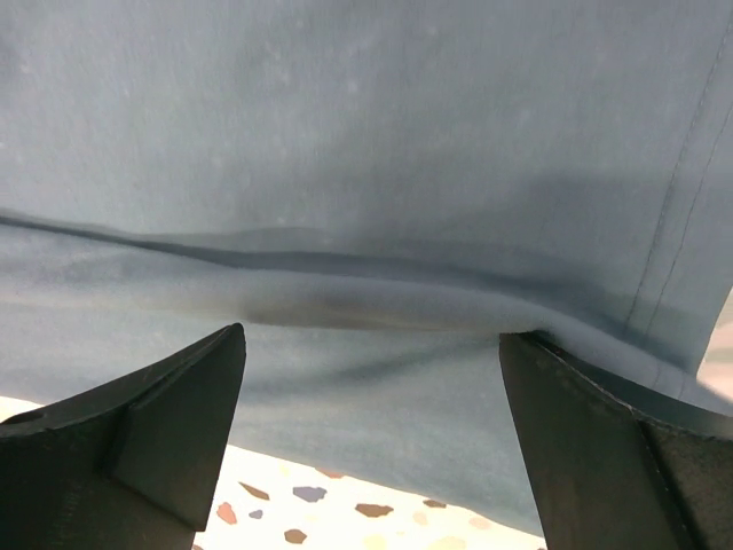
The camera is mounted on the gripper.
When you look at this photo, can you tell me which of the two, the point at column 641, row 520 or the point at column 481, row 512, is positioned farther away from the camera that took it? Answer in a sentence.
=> Looking at the point at column 641, row 520 and the point at column 481, row 512, the one further back is the point at column 481, row 512.
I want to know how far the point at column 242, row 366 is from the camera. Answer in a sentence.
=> The z-distance from the camera to the point at column 242, row 366 is 14.7cm.
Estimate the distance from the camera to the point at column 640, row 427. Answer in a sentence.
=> Along the camera's viewing axis, the point at column 640, row 427 is 7.0cm out.
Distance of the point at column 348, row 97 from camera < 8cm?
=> no
